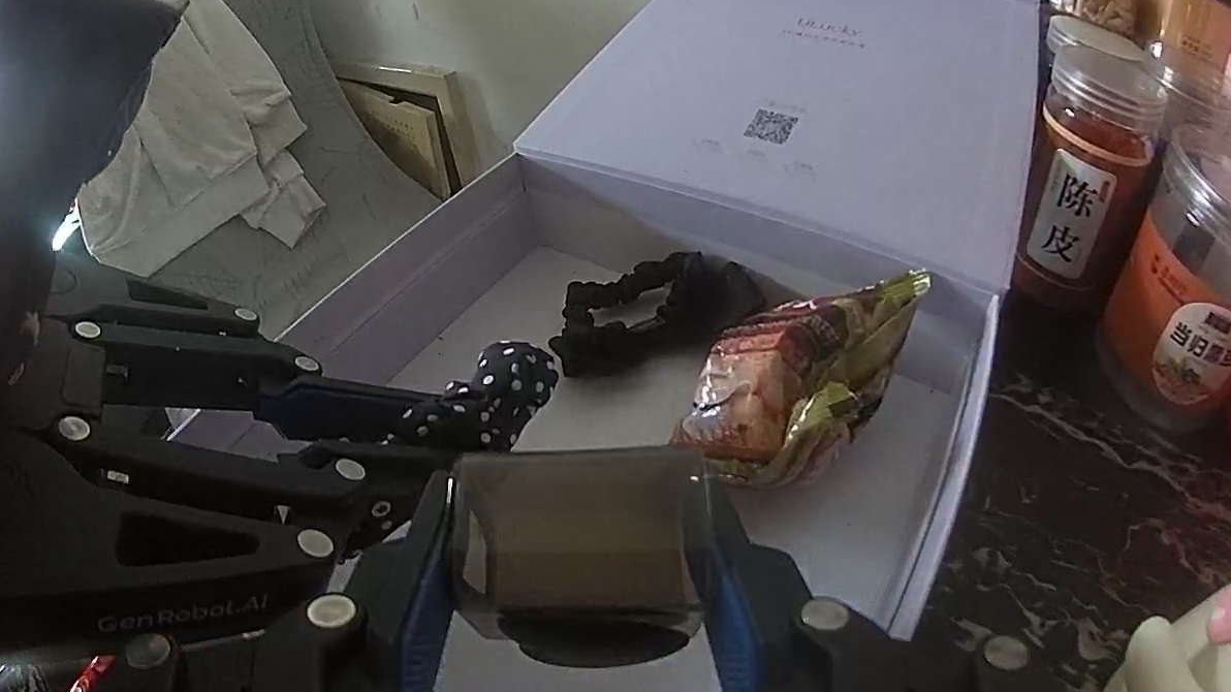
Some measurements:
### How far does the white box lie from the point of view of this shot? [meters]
0.286 m.

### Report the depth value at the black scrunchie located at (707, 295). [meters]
0.258 m.

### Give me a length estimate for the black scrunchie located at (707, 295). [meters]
0.086 m.

